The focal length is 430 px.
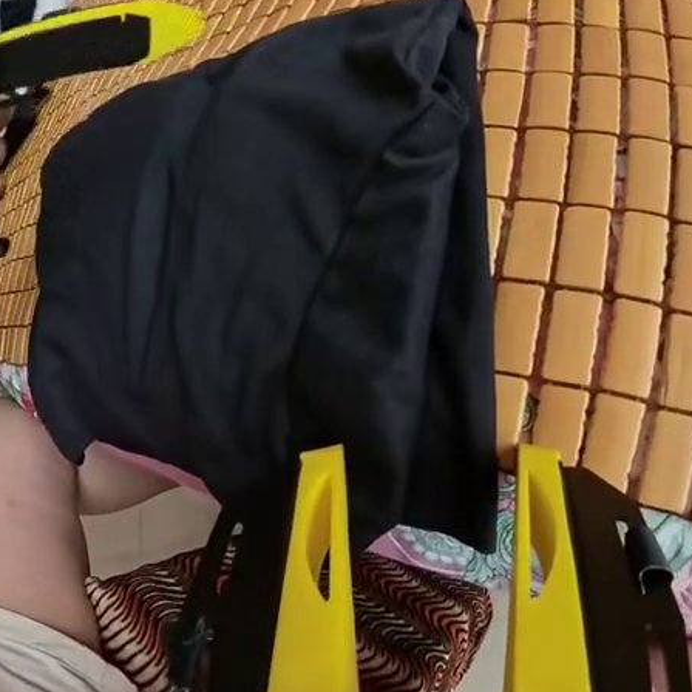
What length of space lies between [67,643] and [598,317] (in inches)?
17.97

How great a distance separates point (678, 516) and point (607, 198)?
0.466 feet

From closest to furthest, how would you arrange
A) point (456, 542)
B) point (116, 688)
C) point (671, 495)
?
point (671, 495) → point (456, 542) → point (116, 688)

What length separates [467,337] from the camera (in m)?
0.178

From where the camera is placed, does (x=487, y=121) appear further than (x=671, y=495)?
Yes

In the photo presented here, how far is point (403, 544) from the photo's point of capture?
0.209m

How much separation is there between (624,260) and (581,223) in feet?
0.083

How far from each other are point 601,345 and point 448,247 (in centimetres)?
7.9

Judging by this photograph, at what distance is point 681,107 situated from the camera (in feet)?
0.519

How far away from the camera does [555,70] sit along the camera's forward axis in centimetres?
19.3

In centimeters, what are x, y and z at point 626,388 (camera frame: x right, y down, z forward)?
(11.1, 1.3, 15.0)

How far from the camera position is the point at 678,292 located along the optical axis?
0.147 metres

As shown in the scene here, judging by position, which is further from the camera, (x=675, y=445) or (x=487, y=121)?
(x=487, y=121)

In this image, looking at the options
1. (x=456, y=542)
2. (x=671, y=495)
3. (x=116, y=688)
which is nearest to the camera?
(x=671, y=495)

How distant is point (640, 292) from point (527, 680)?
162mm

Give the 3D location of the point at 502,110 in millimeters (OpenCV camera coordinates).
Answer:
(73, -124, 202)

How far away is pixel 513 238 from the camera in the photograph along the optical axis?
0.186 m

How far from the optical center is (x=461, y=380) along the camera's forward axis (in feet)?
0.578

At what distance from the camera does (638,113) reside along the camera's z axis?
16.8 cm

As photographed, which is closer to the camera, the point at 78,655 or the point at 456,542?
the point at 456,542

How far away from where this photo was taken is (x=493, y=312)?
18.0cm

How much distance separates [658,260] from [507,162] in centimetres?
8.4

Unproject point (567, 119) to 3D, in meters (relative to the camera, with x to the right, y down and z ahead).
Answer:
(0.100, -0.117, 0.185)
